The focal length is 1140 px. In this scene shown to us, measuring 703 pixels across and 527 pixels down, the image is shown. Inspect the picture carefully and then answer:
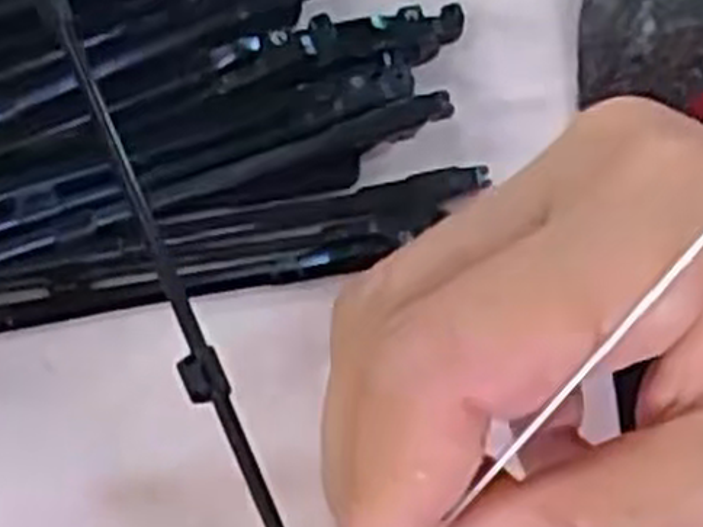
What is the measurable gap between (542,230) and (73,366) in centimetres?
11.6

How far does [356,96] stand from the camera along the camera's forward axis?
9.99 inches

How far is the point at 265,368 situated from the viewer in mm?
237

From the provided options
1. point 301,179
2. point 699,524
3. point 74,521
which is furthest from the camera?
point 301,179

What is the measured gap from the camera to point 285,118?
0.251 metres

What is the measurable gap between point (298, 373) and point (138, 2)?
87 mm

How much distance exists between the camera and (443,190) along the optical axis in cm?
25.1

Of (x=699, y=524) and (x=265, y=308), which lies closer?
(x=699, y=524)

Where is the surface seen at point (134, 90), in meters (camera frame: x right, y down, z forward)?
(-0.048, -0.038, 0.250)

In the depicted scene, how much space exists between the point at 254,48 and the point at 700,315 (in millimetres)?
127

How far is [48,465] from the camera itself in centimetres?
23.2

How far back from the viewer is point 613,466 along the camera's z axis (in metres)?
0.171

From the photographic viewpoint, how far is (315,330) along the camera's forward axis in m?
0.243

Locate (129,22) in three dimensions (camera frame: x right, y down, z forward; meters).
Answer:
(-0.048, -0.052, 0.247)

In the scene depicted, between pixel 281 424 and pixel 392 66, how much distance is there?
0.281ft

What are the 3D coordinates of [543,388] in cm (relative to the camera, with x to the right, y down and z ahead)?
(2.7, 1.8, 16.2)

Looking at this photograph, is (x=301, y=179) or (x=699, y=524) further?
(x=301, y=179)

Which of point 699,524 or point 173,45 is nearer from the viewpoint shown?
point 699,524

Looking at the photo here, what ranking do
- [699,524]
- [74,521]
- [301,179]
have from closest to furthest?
[699,524]
[74,521]
[301,179]

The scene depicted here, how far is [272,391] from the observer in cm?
23.5

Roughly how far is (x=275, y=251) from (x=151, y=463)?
2.10 inches

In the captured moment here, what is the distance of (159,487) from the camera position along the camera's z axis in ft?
0.752

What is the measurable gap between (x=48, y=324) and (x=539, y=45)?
133 mm
